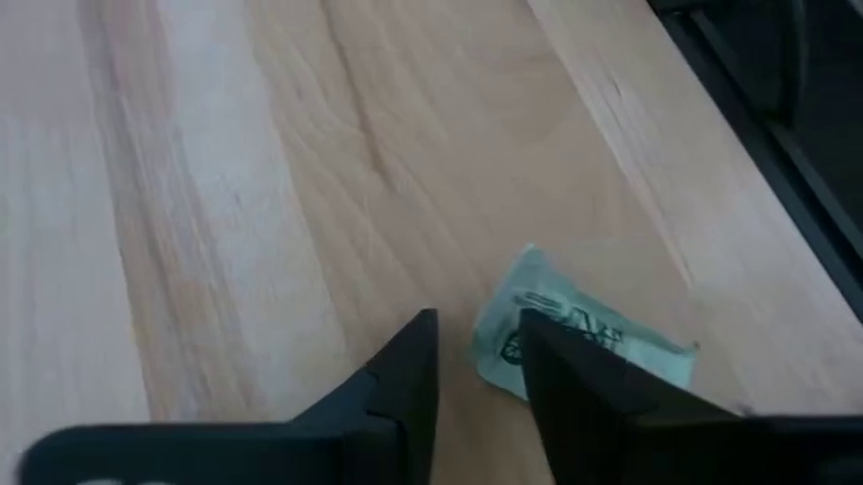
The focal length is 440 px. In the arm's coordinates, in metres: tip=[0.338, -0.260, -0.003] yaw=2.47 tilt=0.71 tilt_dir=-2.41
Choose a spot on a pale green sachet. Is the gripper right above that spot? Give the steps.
Pale green sachet: at (534, 287)
Where the gripper would land: (475, 323)
Error right in the picture ≈ 0.016 m
Error up in the picture ≈ 0.009 m
Picture right, in the arm's axes = (cos(yaw), sin(yaw)) = (cos(2.47), sin(2.47)) = (-0.783, 0.622)
Picture up, in the arm's axes = (-sin(yaw), cos(yaw)) = (-0.622, -0.783)
Move = error right × picture right + error up × picture up = 0.016 × (-0.783, 0.622) + 0.009 × (-0.622, -0.783) = (-0.018, 0.003) m
Goal = tip + move = (0.338, -0.260) + (-0.018, 0.003) = (0.320, -0.257) m
Length of the move = √((-0.018)² + 0.003²) = 0.018 m
Lined up (within 0.02 m)? 0.018 < 0.02, so yes
